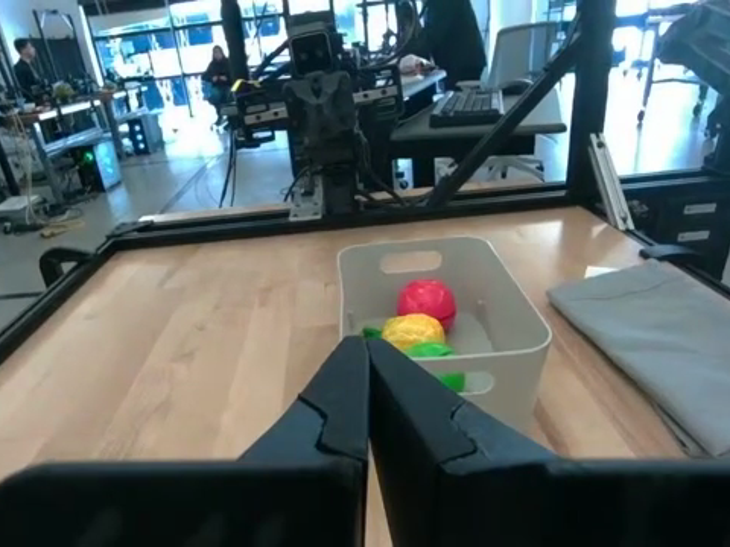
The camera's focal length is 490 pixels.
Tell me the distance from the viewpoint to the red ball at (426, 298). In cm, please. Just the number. 45.1
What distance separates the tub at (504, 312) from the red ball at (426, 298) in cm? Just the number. 6.9
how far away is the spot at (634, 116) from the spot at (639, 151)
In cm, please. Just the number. 86.1
